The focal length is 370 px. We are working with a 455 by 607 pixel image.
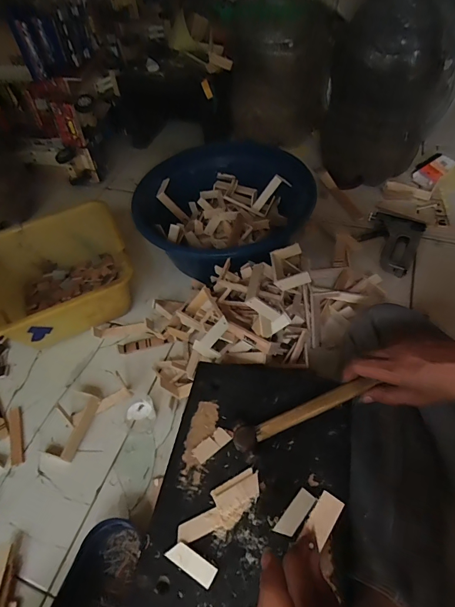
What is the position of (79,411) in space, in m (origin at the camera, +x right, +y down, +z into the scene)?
(-0.245, 0.178, 0.615)

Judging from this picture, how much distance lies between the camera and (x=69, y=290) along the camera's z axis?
769 mm

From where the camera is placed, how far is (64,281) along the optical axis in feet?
2.54

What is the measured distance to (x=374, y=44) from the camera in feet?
2.15

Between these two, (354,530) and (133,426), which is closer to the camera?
(354,530)

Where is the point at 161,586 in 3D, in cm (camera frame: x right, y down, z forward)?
(-6.4, 27.7, 36.4)

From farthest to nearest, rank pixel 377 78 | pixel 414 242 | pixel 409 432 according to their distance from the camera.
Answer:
pixel 414 242, pixel 377 78, pixel 409 432

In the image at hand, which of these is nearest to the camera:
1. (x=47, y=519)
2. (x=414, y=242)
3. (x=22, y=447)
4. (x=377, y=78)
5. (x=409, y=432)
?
(x=409, y=432)

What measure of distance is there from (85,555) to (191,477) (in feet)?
0.69

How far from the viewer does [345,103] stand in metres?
0.75

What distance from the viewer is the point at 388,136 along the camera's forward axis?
31.49 inches

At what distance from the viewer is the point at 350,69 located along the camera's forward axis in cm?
67.7

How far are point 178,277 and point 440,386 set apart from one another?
522mm

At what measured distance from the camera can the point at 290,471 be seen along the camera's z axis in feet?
1.37

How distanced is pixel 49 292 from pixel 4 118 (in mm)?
467

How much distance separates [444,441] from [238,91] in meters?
0.86

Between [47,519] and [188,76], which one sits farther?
[188,76]

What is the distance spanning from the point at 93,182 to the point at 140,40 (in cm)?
40.7

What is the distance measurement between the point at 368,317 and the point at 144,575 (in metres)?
0.43

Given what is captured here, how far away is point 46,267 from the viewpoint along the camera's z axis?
0.80 meters

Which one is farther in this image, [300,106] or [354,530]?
[300,106]

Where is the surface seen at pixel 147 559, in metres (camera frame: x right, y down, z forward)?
(-0.081, 0.259, 0.378)

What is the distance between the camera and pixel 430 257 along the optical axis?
763 millimetres
